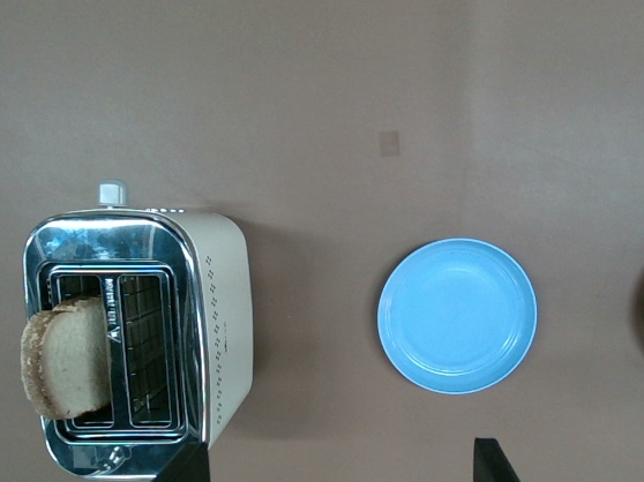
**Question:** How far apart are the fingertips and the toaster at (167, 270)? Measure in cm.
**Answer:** 28.2cm

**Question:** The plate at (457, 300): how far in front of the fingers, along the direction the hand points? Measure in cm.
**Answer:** 40.4cm

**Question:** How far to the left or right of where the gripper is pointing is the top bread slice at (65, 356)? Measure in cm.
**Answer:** left by 24.6cm

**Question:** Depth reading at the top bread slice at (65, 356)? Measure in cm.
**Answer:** 36.9cm

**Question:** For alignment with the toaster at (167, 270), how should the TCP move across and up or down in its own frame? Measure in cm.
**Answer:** left by 16.6cm, then up by 5.3cm

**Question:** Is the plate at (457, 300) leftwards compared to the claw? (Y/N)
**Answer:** N

